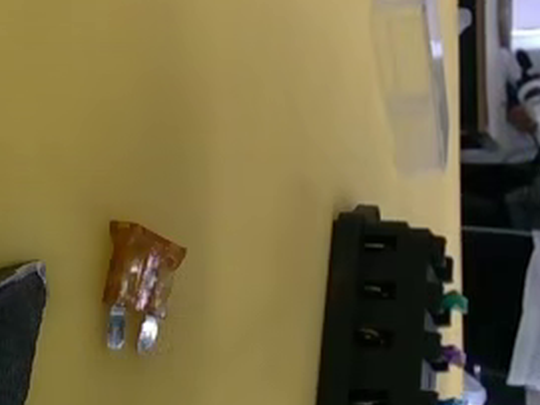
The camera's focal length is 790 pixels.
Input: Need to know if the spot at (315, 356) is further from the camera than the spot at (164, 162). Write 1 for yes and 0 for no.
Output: 1
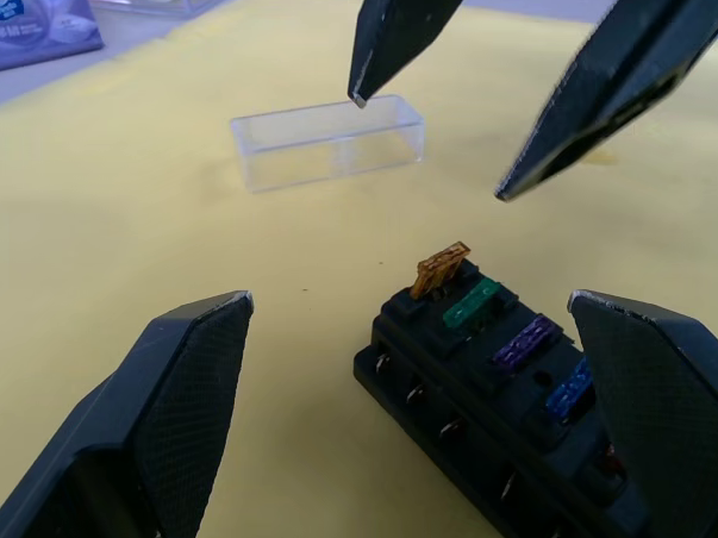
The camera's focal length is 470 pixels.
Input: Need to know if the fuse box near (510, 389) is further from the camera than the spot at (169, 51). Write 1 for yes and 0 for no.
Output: 0
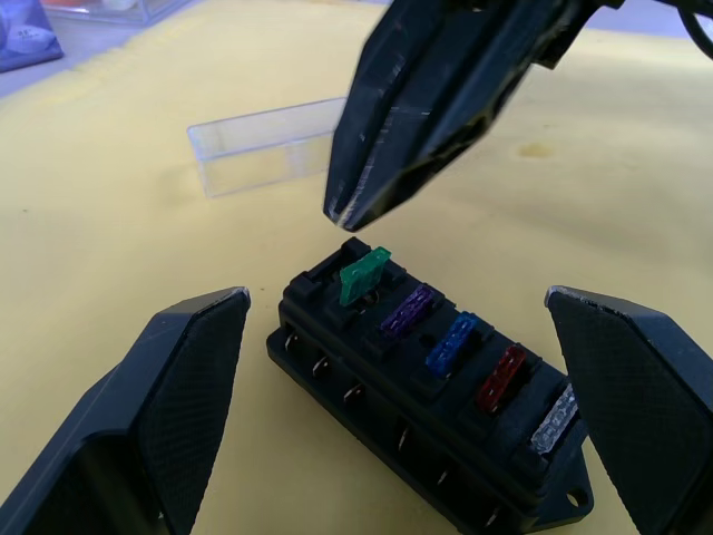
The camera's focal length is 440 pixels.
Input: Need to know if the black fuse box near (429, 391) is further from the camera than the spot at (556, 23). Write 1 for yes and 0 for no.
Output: 1
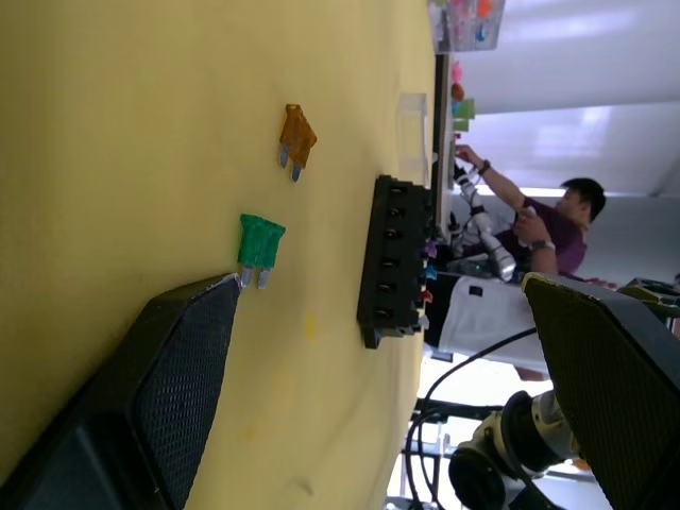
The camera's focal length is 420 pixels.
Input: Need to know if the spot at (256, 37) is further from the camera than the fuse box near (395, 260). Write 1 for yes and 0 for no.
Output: 0
